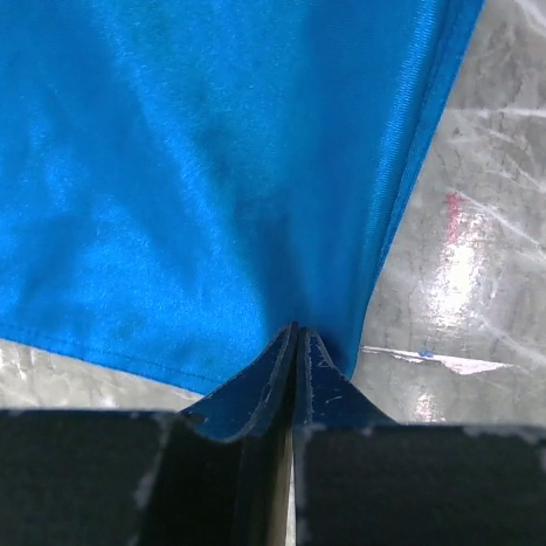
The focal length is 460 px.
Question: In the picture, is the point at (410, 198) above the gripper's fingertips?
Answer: yes

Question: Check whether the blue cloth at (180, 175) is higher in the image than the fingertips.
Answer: yes

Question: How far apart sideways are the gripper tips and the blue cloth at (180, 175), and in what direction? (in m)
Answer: 0.036 m to the left

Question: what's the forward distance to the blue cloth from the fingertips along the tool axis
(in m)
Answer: ~0.033 m

